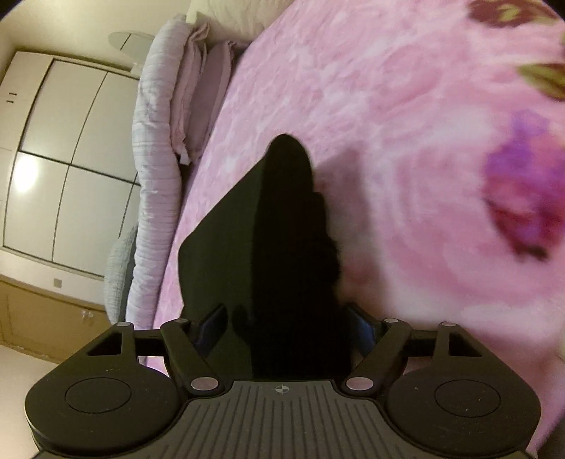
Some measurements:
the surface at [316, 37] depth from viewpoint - 27.4 cm.
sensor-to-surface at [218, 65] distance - 70.6 cm.
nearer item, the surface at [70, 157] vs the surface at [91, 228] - The surface at [70, 157].
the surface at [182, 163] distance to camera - 75.2 cm.
